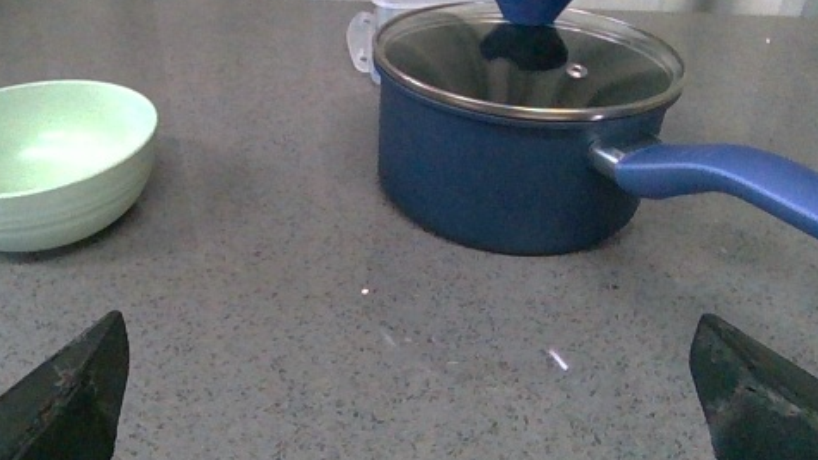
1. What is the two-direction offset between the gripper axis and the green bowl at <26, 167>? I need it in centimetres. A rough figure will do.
20 left / 14 down
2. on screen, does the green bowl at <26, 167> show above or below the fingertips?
above
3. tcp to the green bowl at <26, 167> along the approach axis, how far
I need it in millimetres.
291
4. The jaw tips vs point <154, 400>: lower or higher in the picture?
higher
